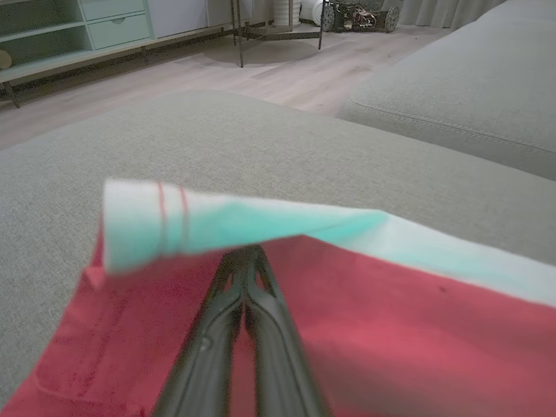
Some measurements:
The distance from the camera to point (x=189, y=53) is 90.9 inches.
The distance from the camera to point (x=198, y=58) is 86.0 inches.
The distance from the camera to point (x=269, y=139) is 12.2 inches.
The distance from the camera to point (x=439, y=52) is 26.7 inches.
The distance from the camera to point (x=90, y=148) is 12.0 inches.
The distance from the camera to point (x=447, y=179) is 10.1 inches.
